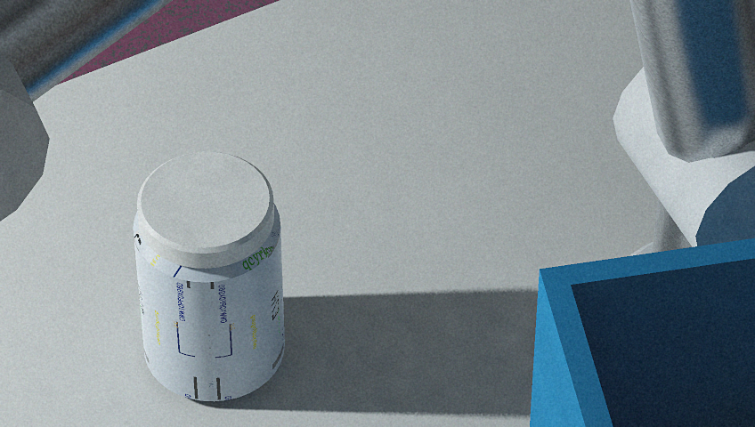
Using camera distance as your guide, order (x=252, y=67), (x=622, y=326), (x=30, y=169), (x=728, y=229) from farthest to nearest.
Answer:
(x=252, y=67), (x=728, y=229), (x=622, y=326), (x=30, y=169)

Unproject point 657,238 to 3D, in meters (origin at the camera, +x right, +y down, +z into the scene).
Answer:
(0.138, 0.012, 1.505)

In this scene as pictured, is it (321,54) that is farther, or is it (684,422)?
(321,54)

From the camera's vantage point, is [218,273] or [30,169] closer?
[30,169]

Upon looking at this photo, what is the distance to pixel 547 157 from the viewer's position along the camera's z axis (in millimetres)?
1664

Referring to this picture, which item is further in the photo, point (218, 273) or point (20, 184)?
point (218, 273)

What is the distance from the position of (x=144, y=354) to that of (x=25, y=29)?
1.719 feet

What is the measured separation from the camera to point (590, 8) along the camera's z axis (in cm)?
174.0

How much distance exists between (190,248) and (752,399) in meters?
0.277

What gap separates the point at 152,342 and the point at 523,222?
8.80 inches

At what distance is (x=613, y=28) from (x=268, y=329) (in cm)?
32.2

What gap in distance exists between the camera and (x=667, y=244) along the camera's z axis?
58.77 inches

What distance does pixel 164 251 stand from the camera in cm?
147.1

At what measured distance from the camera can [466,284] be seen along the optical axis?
1.604 m

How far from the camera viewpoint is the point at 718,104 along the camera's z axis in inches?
54.71

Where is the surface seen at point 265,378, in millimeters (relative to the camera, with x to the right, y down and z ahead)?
(-57, 84, 1550)

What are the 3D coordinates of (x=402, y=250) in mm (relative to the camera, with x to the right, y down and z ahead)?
(13, 20, 1619)

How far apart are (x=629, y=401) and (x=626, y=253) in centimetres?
24.4

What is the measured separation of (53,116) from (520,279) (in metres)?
0.279

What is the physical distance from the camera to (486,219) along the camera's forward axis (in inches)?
64.33

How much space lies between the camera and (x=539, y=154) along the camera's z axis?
166.5 cm

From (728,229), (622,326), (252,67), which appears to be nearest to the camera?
(622,326)

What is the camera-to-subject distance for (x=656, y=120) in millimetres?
1434
